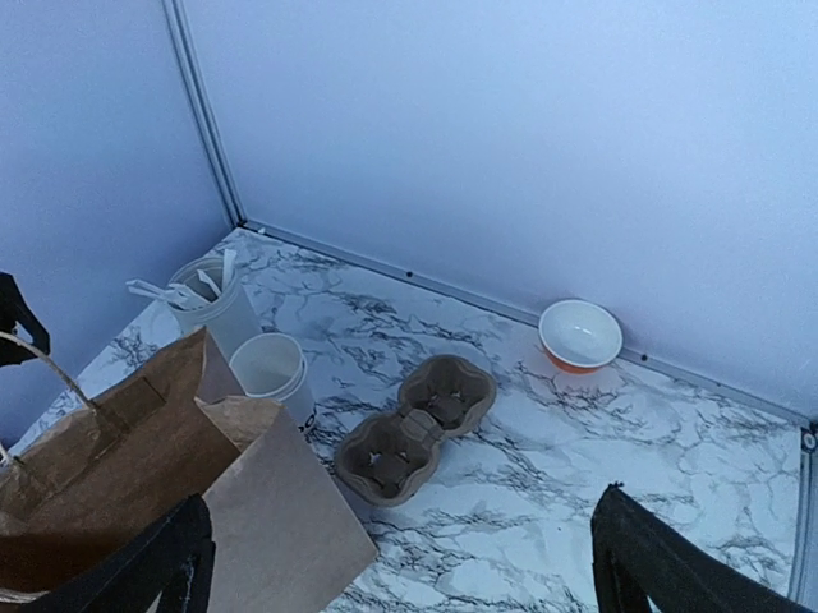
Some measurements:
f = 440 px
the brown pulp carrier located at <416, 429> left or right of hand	right
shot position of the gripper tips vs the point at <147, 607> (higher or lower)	higher
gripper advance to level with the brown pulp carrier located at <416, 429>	0.314 m
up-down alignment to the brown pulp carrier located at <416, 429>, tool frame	0.256 m down
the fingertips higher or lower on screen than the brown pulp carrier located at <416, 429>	lower
